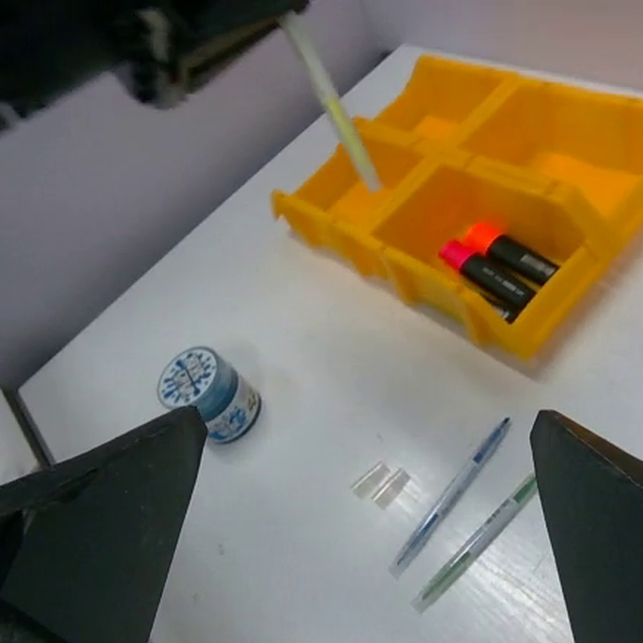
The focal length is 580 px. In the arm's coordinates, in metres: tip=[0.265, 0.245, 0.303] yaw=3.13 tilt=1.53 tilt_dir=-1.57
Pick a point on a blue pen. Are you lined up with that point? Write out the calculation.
Blue pen: pixel (459, 484)
Where the gripper would land if lowered straight down: (537, 641)
Error right in the image ≈ -0.040 m
Error up in the image ≈ 0.109 m
Image right, in the arm's axes = (cos(yaw), sin(yaw)) = (cos(3.13), sin(3.13)) = (-1.000, 0.012)
Image up, in the arm's axes = (-sin(yaw), cos(yaw)) = (-0.012, -1.000)
Move = error right × image right + error up × image up = -0.040 × (-1.000, 0.012) + 0.109 × (-0.012, -1.000) = (0.039, -0.109) m
Goal = tip + move = (0.265, 0.245) + (0.039, -0.109) = (0.304, 0.136) m
Distance to move = √(0.039² + (-0.109)²) = 0.116 m
Lined up (within 0.02 m)? 0.116 ≥ 0.02, so no
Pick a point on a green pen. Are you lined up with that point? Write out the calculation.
Green pen: pixel (509, 508)
Where the gripper would land if lowered straight down: (537, 641)
Error right in the image ≈ -0.006 m
Error up in the image ≈ 0.086 m
Image right, in the arm's axes = (cos(yaw), sin(yaw)) = (cos(3.13), sin(3.13)) = (-1.000, 0.012)
Image up, in the arm's axes = (-sin(yaw), cos(yaw)) = (-0.012, -1.000)
Move = error right × image right + error up × image up = -0.006 × (-1.000, 0.012) + 0.086 × (-0.012, -1.000) = (0.005, -0.086) m
Goal = tip + move = (0.265, 0.245) + (0.005, -0.086) = (0.270, 0.159) m
Distance to move = √(0.005² + (-0.086)²) = 0.086 m
Lined up (within 0.02 m)? 0.086 ≥ 0.02, so no
